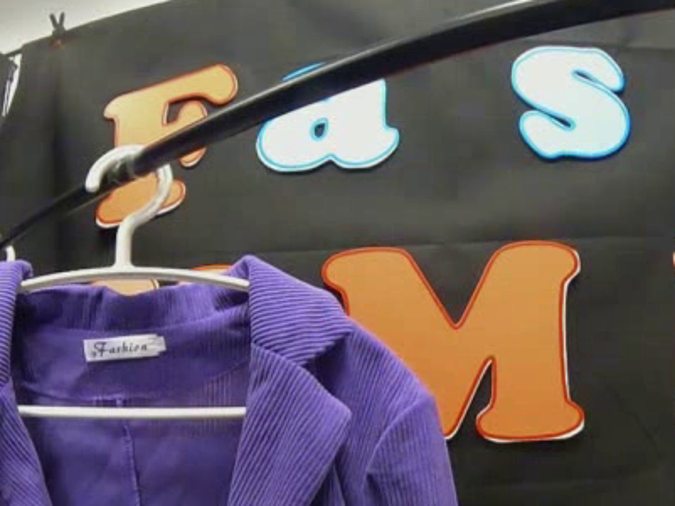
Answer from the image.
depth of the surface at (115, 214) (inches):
39
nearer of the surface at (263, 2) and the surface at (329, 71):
surface at (329, 71)
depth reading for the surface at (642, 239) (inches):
31
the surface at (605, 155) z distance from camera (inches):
33
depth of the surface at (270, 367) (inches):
13
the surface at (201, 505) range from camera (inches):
13
